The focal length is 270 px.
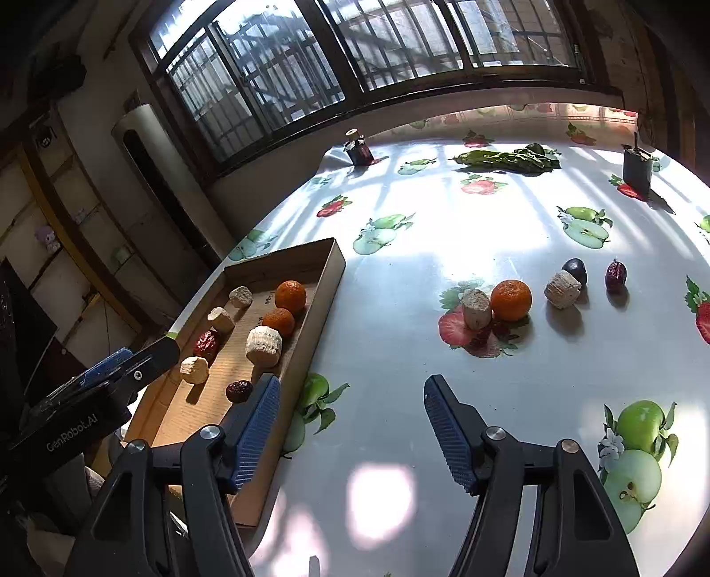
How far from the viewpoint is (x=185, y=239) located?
1735 mm

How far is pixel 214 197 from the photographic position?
5.897 ft

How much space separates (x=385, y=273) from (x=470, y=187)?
0.688ft

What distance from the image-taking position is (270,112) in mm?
1349

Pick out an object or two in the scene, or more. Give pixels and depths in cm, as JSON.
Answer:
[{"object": "loose orange", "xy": [511, 300], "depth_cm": 17.3}, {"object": "tablecloth", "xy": [400, 284], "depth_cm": 26.4}]

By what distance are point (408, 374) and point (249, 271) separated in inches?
11.09

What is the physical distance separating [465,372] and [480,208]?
22.9 cm

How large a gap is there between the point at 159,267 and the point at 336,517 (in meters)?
2.090

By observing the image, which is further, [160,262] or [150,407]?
[160,262]

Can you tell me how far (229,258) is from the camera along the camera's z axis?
1.470ft

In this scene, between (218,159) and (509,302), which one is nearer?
(509,302)

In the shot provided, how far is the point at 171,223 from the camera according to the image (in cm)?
161.6

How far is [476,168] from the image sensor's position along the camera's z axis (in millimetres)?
394

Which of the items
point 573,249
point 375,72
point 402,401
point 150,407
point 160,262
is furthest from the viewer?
point 160,262

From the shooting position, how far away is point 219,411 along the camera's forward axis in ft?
0.760

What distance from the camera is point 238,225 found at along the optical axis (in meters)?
1.946

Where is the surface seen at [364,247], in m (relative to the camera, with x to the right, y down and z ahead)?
(0.018, -0.076, 0.341)

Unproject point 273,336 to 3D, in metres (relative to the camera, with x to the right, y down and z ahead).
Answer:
(-0.071, 0.027, 0.244)
